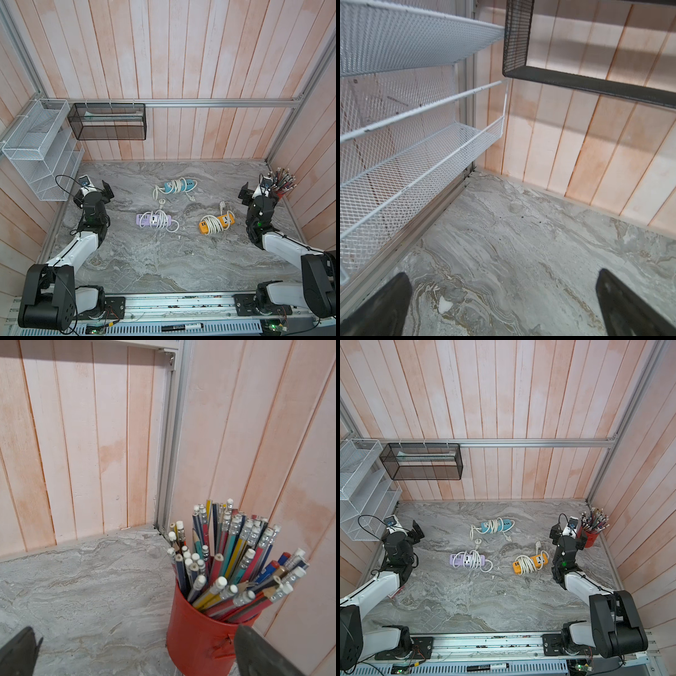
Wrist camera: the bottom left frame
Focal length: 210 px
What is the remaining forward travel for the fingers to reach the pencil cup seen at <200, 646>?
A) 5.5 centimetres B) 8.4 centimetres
B)
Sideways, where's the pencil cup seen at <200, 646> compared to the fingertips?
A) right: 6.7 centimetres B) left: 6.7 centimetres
A)
